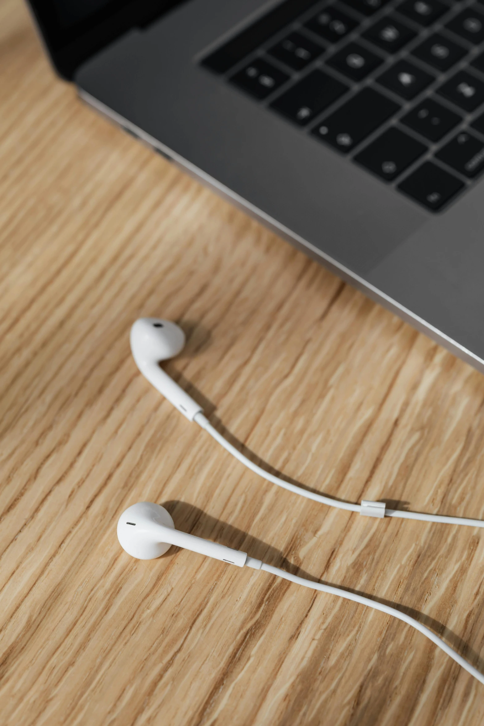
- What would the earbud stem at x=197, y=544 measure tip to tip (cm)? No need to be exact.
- ~3 centimeters
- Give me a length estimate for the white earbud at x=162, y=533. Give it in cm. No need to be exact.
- ~4 centimeters
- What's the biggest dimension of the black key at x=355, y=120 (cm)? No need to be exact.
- ~3 centimeters
